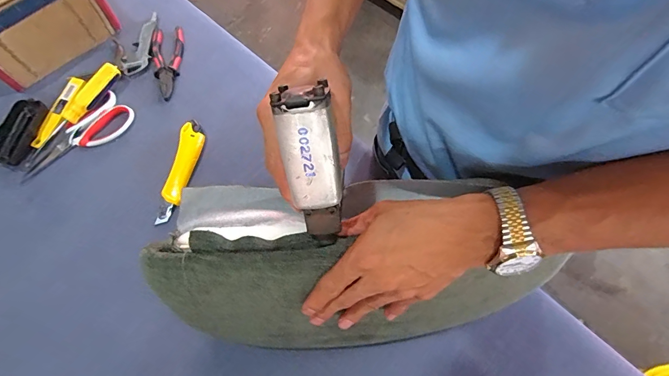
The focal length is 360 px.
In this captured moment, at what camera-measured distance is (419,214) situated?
0.282 meters

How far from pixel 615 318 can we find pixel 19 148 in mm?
1637

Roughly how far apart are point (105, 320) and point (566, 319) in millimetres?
596

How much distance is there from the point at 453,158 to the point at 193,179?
1.247ft

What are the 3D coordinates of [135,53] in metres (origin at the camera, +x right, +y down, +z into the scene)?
(-0.351, -0.236, 0.624)

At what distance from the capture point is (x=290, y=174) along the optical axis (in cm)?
27.2

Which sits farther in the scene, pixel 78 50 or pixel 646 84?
pixel 78 50

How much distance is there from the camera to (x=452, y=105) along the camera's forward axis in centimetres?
30.6

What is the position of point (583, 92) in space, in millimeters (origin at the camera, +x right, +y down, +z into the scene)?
(140, -54, 209)

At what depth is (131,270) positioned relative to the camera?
1.600ft

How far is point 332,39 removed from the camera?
31.5cm

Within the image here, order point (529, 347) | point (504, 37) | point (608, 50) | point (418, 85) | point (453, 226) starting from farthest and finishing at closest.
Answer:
point (529, 347)
point (418, 85)
point (453, 226)
point (504, 37)
point (608, 50)

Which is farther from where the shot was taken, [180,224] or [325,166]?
[180,224]

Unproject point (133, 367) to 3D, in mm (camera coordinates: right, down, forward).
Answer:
(-256, 228, 446)

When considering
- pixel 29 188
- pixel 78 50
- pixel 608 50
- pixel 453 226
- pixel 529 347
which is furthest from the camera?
pixel 78 50

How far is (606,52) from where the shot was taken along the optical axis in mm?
187

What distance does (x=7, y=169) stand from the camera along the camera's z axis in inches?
20.90

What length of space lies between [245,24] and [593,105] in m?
1.671

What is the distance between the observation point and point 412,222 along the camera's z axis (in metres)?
0.280

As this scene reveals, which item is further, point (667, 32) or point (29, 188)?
point (29, 188)

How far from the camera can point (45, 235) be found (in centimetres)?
49.5

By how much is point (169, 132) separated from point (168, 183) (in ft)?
0.297

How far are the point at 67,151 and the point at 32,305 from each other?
0.771 ft
